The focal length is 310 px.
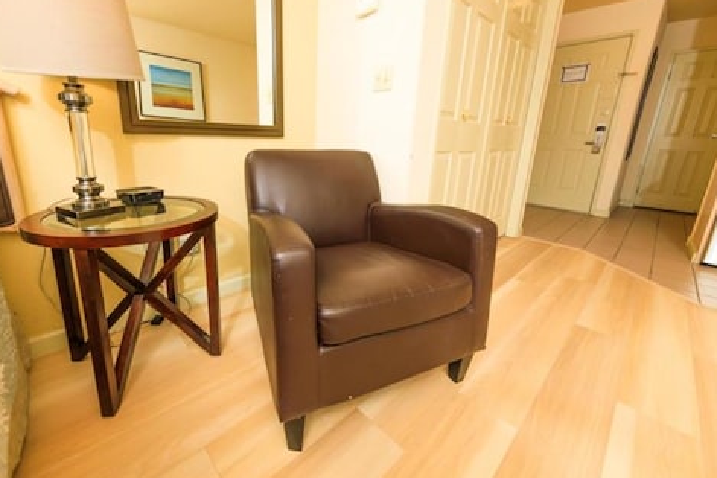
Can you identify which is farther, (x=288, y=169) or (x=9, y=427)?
(x=288, y=169)

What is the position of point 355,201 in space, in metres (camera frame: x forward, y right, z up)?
(1.32, -0.03, 0.17)

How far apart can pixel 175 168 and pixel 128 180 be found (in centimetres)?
18

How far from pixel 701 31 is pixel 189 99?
213 inches

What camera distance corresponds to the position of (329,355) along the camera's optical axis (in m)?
0.82

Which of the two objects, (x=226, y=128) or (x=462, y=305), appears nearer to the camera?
(x=462, y=305)

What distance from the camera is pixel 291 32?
55.9 inches

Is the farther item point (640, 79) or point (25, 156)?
point (640, 79)

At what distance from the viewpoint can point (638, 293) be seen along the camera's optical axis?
1934 millimetres

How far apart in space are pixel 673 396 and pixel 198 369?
62.8 inches

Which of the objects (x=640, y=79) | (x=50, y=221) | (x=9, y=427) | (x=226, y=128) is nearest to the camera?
(x=9, y=427)

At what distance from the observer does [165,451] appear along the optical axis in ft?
2.77

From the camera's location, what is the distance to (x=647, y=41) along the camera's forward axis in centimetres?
310

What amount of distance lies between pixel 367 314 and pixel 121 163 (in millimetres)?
1075

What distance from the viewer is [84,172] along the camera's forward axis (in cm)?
84

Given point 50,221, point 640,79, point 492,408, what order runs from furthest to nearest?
point 640,79, point 492,408, point 50,221

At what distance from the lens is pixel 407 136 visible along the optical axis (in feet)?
4.49

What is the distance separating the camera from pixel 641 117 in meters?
4.02

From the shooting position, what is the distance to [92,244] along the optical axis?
2.31 feet

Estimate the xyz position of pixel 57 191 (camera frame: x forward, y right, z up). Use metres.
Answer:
(0.98, -1.05, 0.17)

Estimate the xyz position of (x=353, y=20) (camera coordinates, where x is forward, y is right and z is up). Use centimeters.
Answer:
(140, -3, 105)

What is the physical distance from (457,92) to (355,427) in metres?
1.55

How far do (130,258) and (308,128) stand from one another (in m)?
1.05
